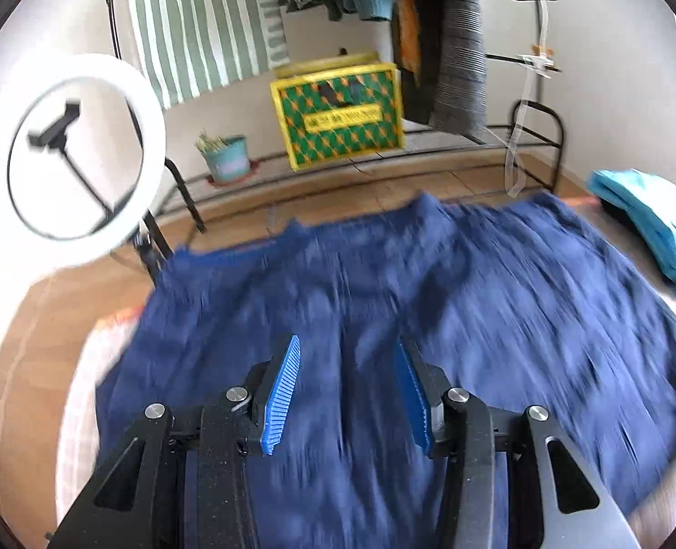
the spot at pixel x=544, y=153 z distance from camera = 1.120 m.
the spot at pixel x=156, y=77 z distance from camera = 0.511 m.
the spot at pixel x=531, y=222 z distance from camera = 0.240 m.
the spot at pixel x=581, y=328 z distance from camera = 0.151 m.
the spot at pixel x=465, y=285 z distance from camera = 0.195 m.
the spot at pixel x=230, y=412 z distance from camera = 0.067 m.
